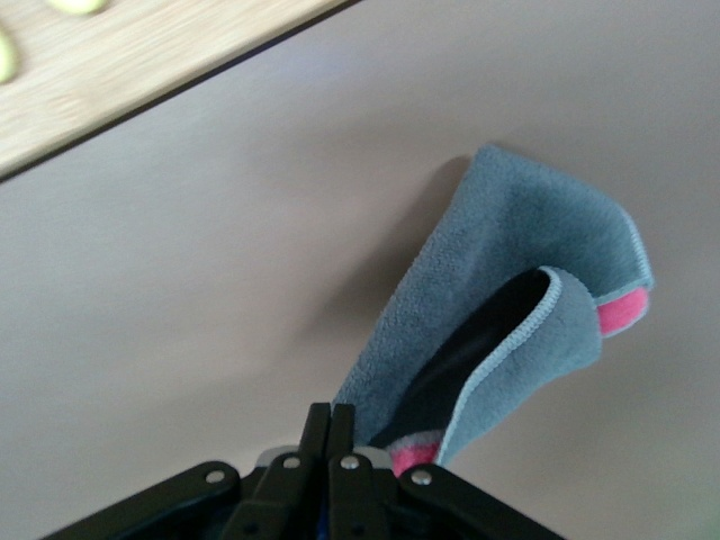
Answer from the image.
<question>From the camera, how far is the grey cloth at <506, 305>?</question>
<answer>20.1cm</answer>
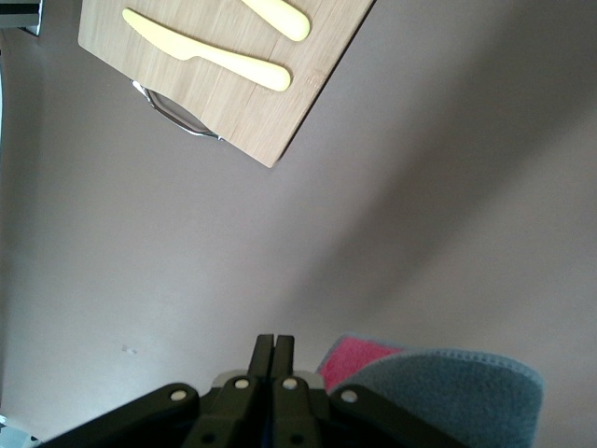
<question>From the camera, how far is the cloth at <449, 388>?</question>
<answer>13.2cm</answer>
